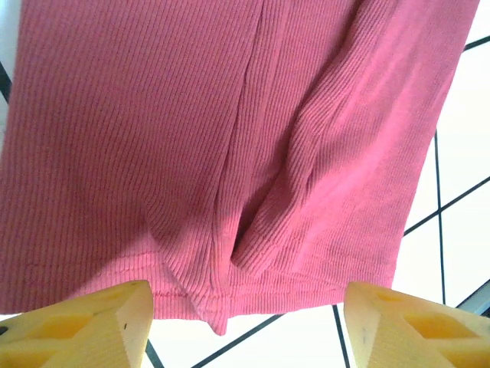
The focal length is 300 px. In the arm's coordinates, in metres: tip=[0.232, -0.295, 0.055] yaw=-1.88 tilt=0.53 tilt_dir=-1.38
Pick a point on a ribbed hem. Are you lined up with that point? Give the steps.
Ribbed hem: pixel (230, 291)
Spot straight below the gripper: (209, 254)
Gap right in the picture ~ 0.010 m
Gap up in the picture ~ -0.022 m
Picture right, in the arm's axes = (cos(yaw), sin(yaw)) = (cos(-1.88), sin(-1.88)) = (-0.304, -0.953)
Picture up, in the arm's axes = (-sin(yaw), cos(yaw)) = (0.953, -0.304)
Move = gap right * picture right + gap up * picture up = 0.010 * (-0.304, -0.953) + (-0.022) * (0.953, -0.304) = (-0.024, -0.003) m
New position = tip + move = (0.232, -0.295) + (-0.024, -0.003) = (0.208, -0.298) m
Distance to move = sqrt((-0.024)**2 + (-0.003)**2) = 0.024 m
Lined up (within 0.02 m)? 0.024 >= 0.02, so no
